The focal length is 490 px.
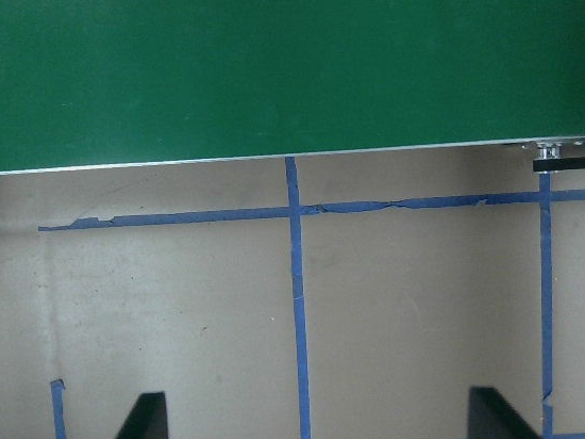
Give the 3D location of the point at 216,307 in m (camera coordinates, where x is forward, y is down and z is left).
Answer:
(0.488, 0.087, 0.076)

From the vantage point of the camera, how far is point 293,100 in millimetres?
406

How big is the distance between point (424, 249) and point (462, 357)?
0.377ft

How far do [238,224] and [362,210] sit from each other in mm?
121

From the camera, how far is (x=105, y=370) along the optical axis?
494mm

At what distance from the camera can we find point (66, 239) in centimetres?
48.2

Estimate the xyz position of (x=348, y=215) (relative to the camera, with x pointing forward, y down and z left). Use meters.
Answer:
(0.481, -0.004, -0.054)

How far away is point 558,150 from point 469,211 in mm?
93

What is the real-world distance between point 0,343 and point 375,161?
41.9cm

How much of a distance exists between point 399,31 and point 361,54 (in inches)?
1.41

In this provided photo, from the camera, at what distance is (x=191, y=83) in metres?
0.404

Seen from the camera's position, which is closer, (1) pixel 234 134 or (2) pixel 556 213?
(1) pixel 234 134

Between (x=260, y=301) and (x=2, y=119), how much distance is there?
28.0 centimetres

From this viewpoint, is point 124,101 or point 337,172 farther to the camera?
point 337,172

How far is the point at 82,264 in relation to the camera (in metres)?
0.484

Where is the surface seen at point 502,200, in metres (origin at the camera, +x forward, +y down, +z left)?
(0.481, -0.018, -0.203)

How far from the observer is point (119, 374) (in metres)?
0.494

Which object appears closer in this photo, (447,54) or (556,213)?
(447,54)

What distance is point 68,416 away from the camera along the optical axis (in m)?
0.498

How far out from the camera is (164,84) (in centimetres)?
40.4

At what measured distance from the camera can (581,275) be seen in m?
0.487
